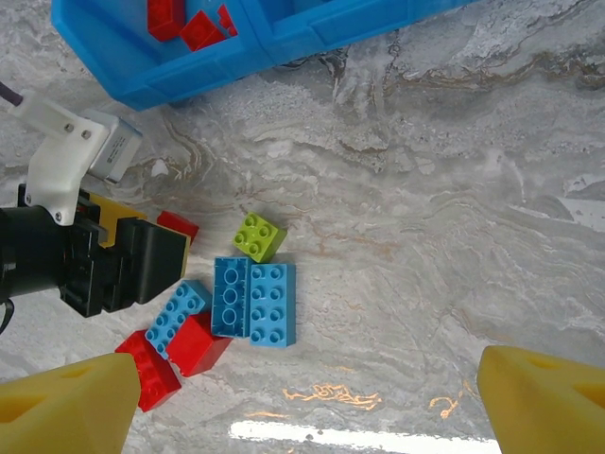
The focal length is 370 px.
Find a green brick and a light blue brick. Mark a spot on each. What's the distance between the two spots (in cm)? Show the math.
Green brick: at (259, 238), depth ≈ 29.9 cm
Light blue brick: at (190, 300), depth ≈ 31.0 cm
Offset in the image plane ≈ 7.9 cm
Depth offset = 31.0 − 29.9 = 1.1 cm
Distance = √(offset in the image plane² + depth offset²) = √(7.9² + 1.1²) = 8.0 cm
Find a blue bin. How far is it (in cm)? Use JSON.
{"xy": [146, 73], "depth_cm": 32.0}
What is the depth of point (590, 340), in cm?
22.8
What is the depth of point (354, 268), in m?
0.287
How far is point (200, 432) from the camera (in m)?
0.315
